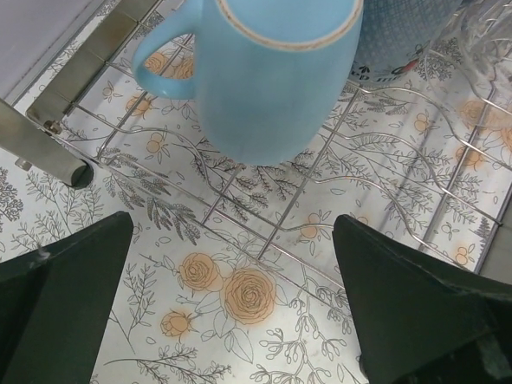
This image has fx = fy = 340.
For the grey-blue mug near (411, 3) to come early in a sideways sweep across the picture, which side should the sweep start on, left or right?
Right
Suppose the frame were flipped horizontally; would the light blue mug near (275, 30) then be rightward of the grey-blue mug near (411, 3)?
Yes
